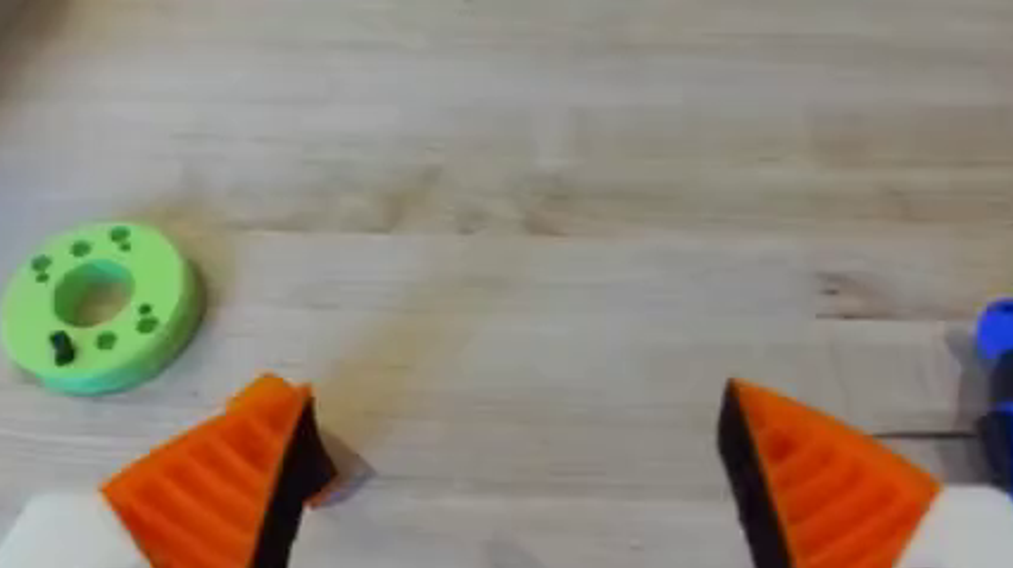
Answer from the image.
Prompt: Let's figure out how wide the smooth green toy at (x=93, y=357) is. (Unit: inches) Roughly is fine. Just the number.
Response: 3

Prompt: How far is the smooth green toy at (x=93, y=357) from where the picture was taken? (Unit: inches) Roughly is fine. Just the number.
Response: 15

